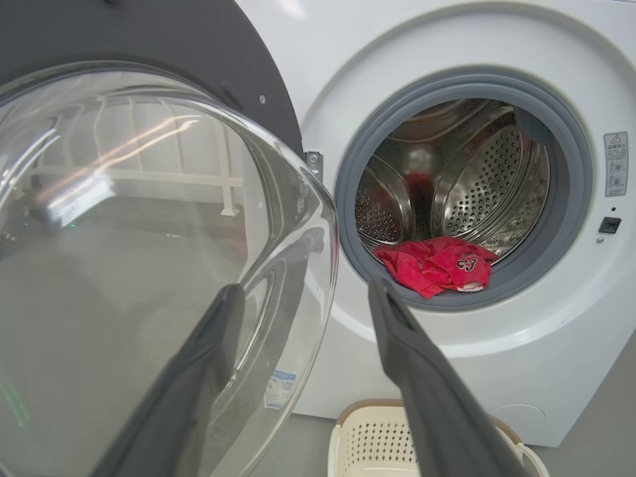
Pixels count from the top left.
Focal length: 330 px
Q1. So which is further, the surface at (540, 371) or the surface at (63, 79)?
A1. The surface at (540, 371).

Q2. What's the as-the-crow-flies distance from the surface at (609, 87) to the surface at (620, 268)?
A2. 234 millimeters.

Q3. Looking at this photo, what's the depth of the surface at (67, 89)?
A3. 136 millimeters.

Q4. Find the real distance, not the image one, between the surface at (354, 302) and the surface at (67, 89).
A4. 441 millimeters.

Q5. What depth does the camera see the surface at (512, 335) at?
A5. 499 millimeters.

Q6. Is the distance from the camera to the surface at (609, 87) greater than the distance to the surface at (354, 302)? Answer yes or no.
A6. No.

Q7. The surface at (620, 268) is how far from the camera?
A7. 422 millimeters.

